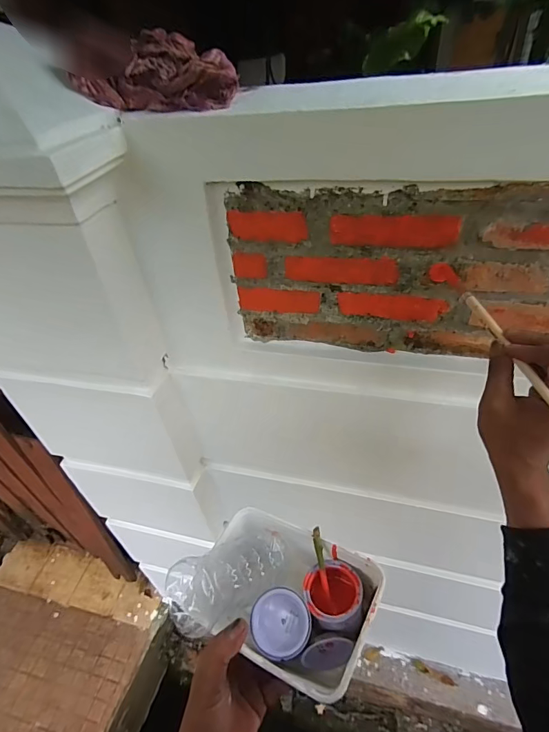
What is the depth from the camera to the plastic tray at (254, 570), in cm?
39.7
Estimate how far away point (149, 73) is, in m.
0.448
